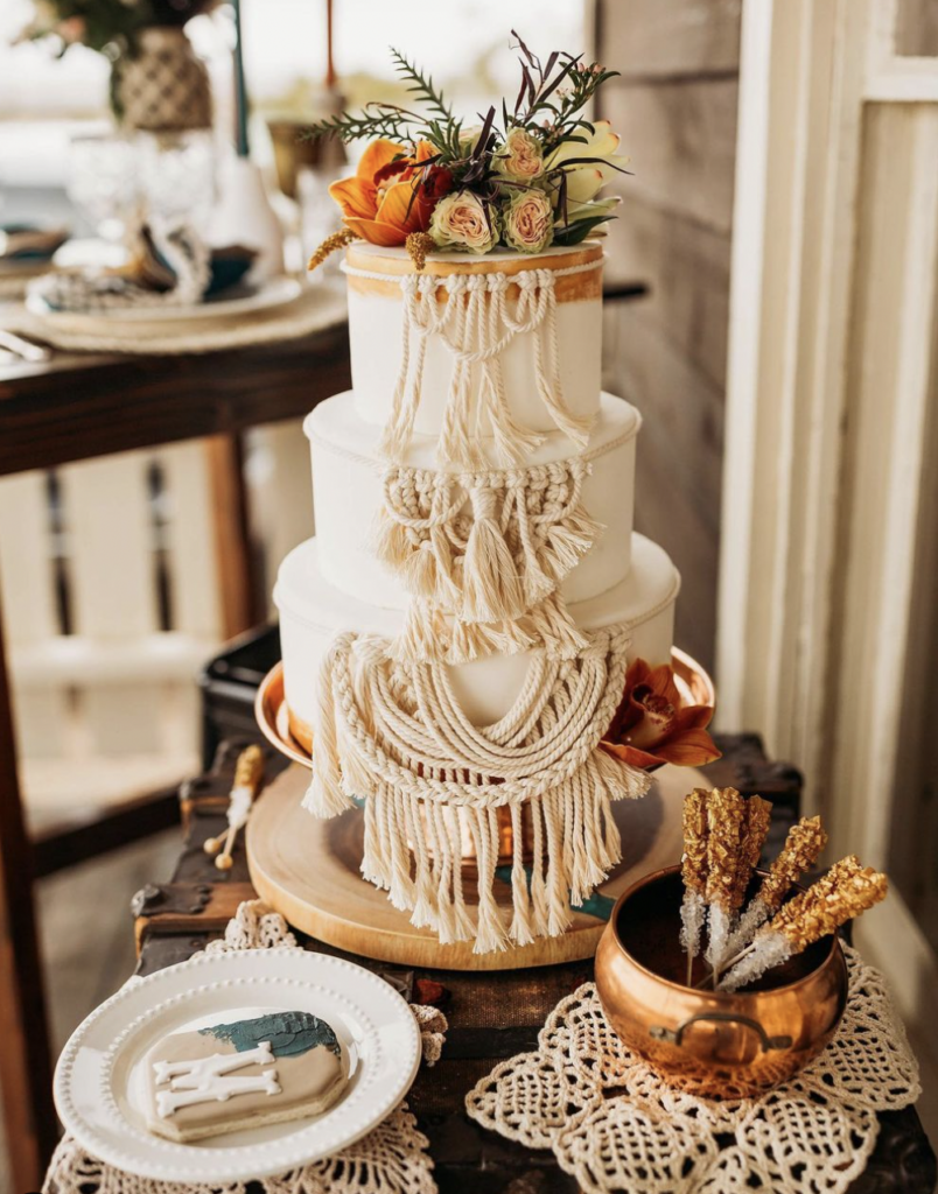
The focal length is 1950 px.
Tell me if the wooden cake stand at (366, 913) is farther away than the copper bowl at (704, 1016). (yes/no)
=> yes
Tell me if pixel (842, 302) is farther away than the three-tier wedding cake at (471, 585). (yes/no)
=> yes
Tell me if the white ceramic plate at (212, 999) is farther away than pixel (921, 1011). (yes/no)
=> no
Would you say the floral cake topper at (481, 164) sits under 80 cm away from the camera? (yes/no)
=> no
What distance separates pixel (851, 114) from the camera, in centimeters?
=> 138 cm
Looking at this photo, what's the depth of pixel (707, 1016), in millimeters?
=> 993 mm
